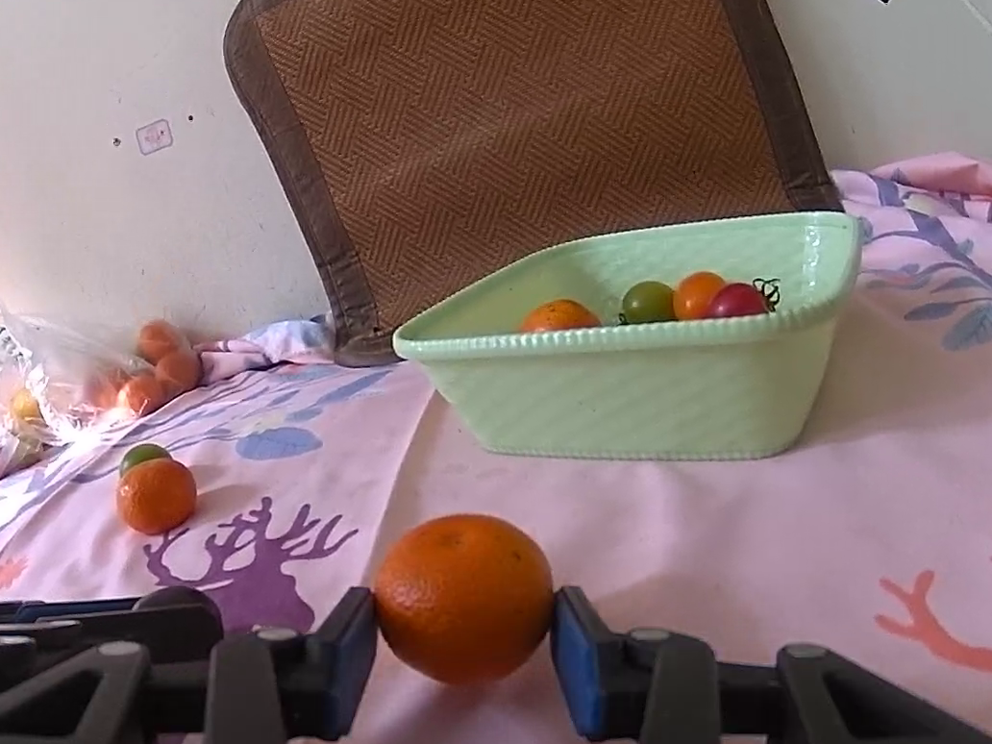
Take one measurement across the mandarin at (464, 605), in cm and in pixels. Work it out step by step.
Actual span ≈ 3.4 cm
Edge pixels: (464, 513), (464, 685)
Span in pixels = 685 - 513 = 172 px
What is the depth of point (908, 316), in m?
0.29
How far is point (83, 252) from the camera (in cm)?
57.7
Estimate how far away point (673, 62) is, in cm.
42.8
